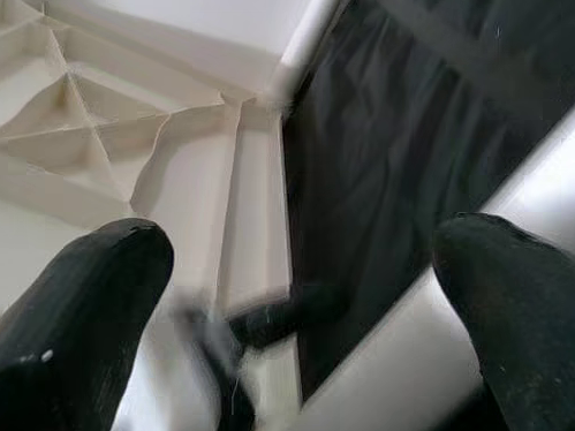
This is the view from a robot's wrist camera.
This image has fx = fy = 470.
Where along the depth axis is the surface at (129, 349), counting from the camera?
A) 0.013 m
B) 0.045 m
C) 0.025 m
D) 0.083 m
D

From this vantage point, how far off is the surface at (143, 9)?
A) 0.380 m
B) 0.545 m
B

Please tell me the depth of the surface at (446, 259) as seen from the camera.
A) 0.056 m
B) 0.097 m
B

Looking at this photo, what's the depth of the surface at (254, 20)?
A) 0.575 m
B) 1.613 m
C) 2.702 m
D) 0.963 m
A

